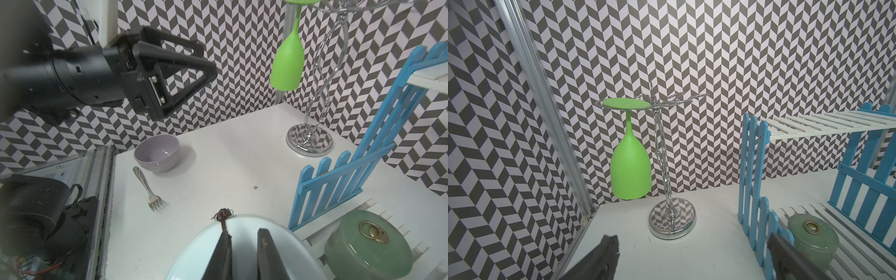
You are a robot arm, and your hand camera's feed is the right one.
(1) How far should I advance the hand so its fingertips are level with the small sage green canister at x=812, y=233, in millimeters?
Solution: The fingertips would come level with the small sage green canister at x=812, y=233 after a forward move of 139 millimeters.
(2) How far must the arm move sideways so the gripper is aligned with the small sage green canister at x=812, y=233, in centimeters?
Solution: The lateral move that lines the hand up with the small sage green canister at x=812, y=233 is 24.1 centimeters to the right.
